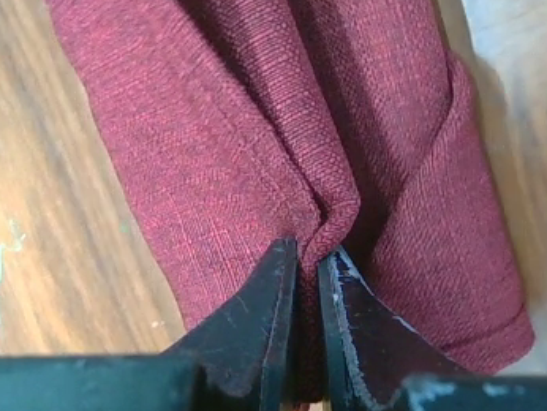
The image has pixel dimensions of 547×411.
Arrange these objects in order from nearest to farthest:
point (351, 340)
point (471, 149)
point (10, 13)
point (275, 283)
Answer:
1. point (351, 340)
2. point (275, 283)
3. point (471, 149)
4. point (10, 13)

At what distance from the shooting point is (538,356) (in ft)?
0.52

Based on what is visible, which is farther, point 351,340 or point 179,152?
point 179,152

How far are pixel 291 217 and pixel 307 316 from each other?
0.02 meters

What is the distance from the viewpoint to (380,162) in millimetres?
140

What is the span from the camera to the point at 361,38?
0.14 metres

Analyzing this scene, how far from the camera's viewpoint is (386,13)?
132mm

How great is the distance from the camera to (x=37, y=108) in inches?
8.79

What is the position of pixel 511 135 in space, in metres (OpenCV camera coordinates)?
(0.058, -0.017, 0.147)

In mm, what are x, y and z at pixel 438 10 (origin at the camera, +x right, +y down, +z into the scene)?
(40, -47, 145)

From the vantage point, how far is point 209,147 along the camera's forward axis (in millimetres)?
147

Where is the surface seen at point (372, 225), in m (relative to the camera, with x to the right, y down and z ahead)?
(0.023, 0.004, 0.142)

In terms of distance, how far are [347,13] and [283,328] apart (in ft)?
0.25

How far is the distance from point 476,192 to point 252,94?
0.05 metres

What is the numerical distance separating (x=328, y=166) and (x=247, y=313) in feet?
0.14

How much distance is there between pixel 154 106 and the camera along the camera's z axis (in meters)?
0.15

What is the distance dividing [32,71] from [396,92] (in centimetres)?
14.1

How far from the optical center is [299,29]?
14.1 cm

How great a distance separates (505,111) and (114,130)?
97 millimetres

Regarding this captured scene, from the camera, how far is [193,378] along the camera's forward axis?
39 mm

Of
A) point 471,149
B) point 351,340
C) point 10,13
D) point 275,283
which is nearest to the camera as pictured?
point 351,340

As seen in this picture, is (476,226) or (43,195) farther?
(43,195)

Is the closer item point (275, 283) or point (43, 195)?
point (275, 283)
